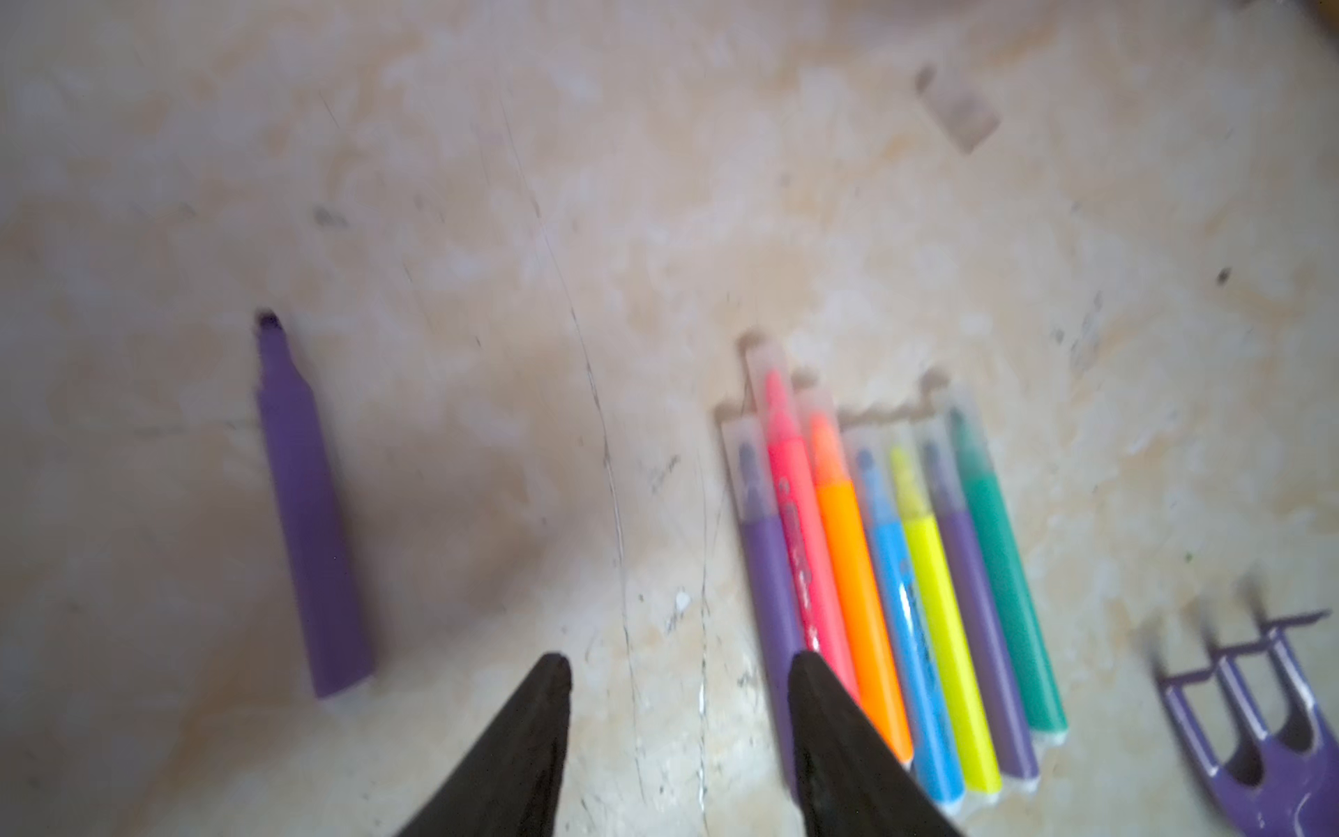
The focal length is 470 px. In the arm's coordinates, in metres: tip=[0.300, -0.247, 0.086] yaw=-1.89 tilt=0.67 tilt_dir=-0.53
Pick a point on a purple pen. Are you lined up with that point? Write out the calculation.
Purple pen: pixel (295, 446)
Going straight down, the gripper lands at: (642, 603)
Offset right in the image ~ -0.113 m
Offset up in the image ~ 0.050 m
Image right, in the arm's axes = (cos(yaw), sin(yaw)) = (cos(-1.89), sin(-1.89)) = (-0.314, -0.949)
Image up, in the arm's axes = (-sin(yaw), cos(yaw)) = (0.949, -0.314)
Move = offset right * image right + offset up * image up = -0.113 * (-0.314, -0.949) + 0.050 * (0.949, -0.314) = (0.083, 0.092) m
Target = tip + move = (0.300, -0.247) + (0.083, 0.092) = (0.383, -0.155) m
Distance to move = sqrt(0.083**2 + 0.092**2) = 0.124 m
Lined up (within 0.02 m)? 0.124 >= 0.02, so no
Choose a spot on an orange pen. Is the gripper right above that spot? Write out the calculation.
Orange pen: pixel (839, 507)
Going straight down, the gripper lands at: (642, 603)
Offset right in the image ~ 0.073 m
Offset up in the image ~ 0.031 m
Image right, in the arm's axes = (cos(yaw), sin(yaw)) = (cos(-1.89), sin(-1.89)) = (-0.314, -0.949)
Image up, in the arm's axes = (-sin(yaw), cos(yaw)) = (0.949, -0.314)
Move = offset right * image right + offset up * image up = 0.073 * (-0.314, -0.949) + 0.031 * (0.949, -0.314) = (0.006, -0.079) m
Target = tip + move = (0.300, -0.247) + (0.006, -0.079) = (0.306, -0.326) m
Distance to move = sqrt(0.006**2 + (-0.079)**2) = 0.079 m
Lined up (within 0.02 m)? 0.079 >= 0.02, so no
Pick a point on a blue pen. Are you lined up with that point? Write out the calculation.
Blue pen: pixel (936, 768)
Going straight down, the gripper lands at: (642, 603)
Offset right in the image ~ 0.103 m
Offset up in the image ~ -0.053 m
Image right, in the arm's axes = (cos(yaw), sin(yaw)) = (cos(-1.89), sin(-1.89)) = (-0.314, -0.949)
Image up, in the arm's axes = (-sin(yaw), cos(yaw)) = (0.949, -0.314)
Move = offset right * image right + offset up * image up = 0.103 * (-0.314, -0.949) + (-0.053) * (0.949, -0.314) = (-0.083, -0.081) m
Target = tip + move = (0.300, -0.247) + (-0.083, -0.081) = (0.217, -0.328) m
Distance to move = sqrt((-0.083)**2 + (-0.081)**2) = 0.116 m
Lined up (within 0.02 m)? 0.116 >= 0.02, so no
